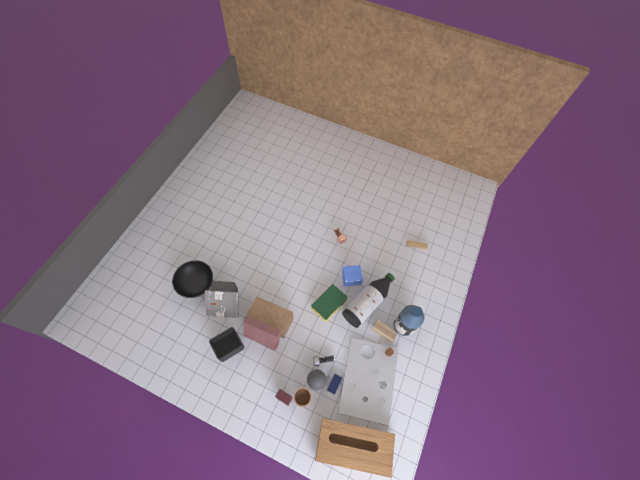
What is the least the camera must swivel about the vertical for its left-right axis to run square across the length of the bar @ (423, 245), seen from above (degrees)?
82 deg.

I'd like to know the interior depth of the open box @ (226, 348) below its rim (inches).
1.7 inches.

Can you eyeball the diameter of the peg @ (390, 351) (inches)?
0.9 inches.

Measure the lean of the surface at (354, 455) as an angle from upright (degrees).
90 deg.

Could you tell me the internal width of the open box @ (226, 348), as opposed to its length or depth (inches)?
2.4 inches.

